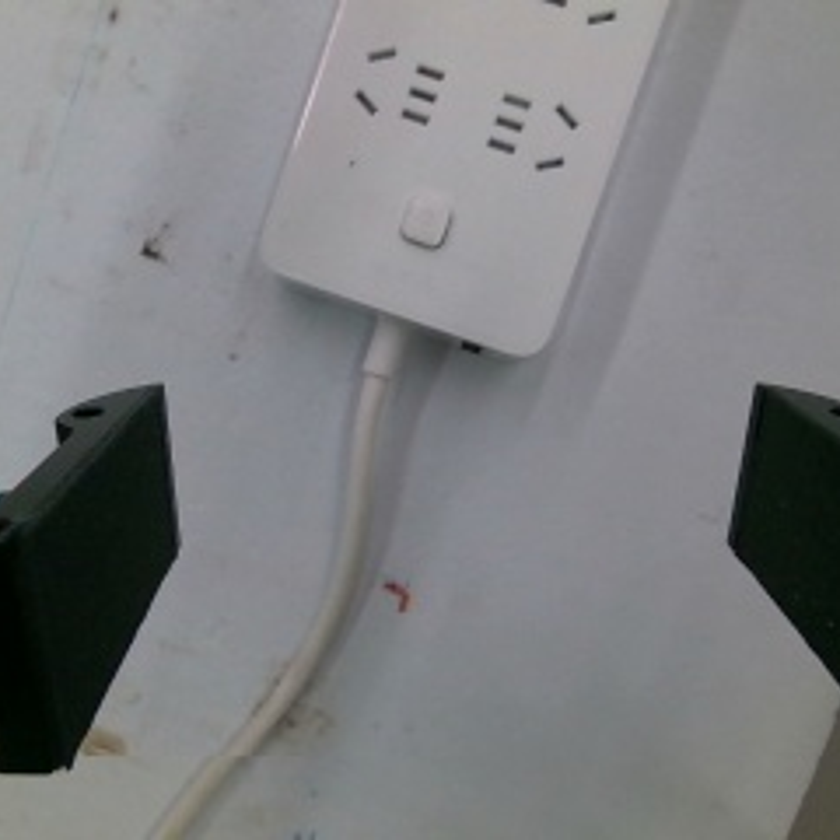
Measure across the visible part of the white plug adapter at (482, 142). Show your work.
Real size ≈ 8.4 cm
Opposite edges: (316, 86), (604, 184)
Size in the image = √((604 - 316)² + (184 - 86)²) = 304 px
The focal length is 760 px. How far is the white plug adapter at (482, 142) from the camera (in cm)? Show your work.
Distance = focal length · real size / size in the image = 760 · 8.4 / 304 = 21.0 cm
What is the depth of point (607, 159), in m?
0.21
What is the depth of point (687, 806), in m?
0.24
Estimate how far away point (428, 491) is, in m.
0.24
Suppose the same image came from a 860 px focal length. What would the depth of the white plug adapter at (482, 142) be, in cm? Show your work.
Distance = focal length · real size / size in the image = 860 · 8.4 / 304 = 23.8 cm
